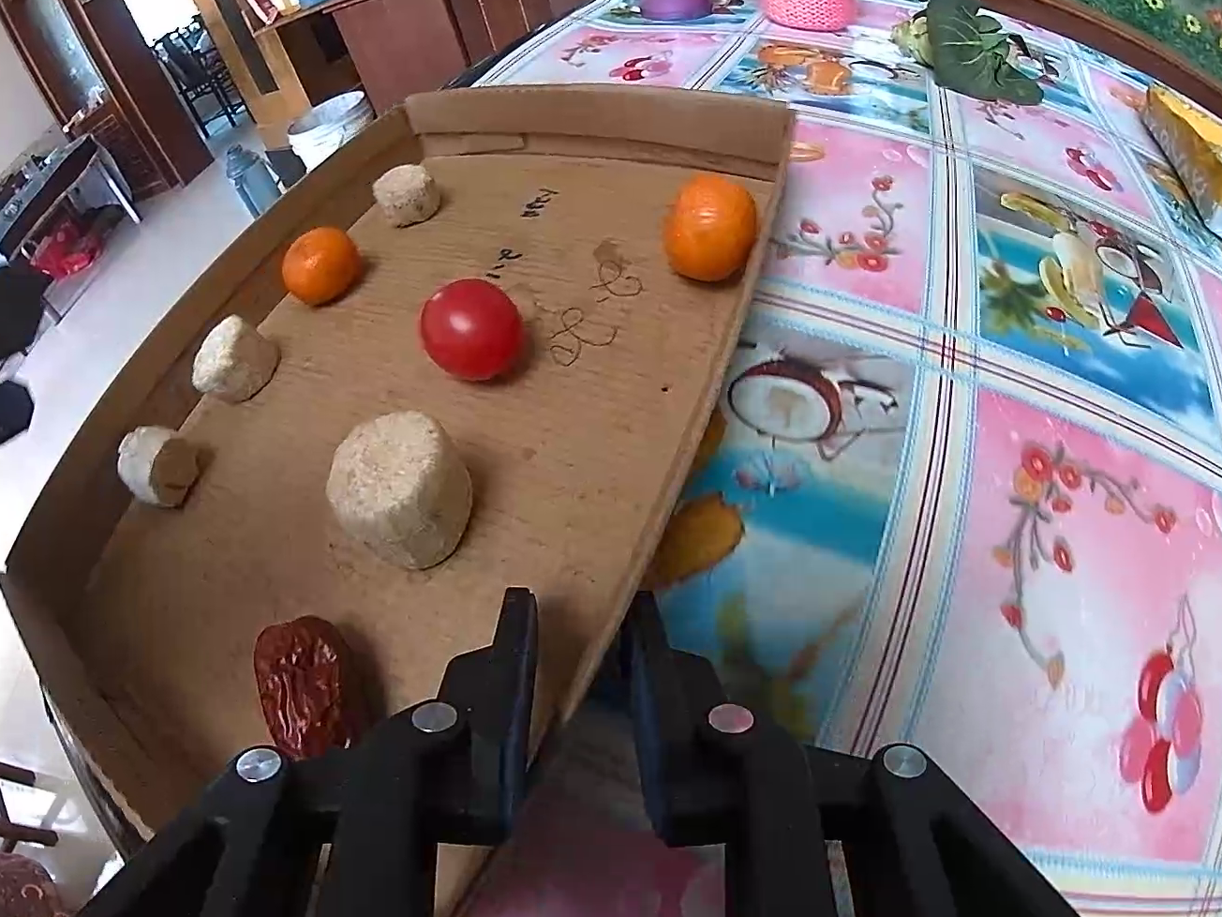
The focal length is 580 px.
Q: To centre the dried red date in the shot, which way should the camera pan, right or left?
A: left
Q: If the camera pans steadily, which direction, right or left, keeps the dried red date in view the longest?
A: left
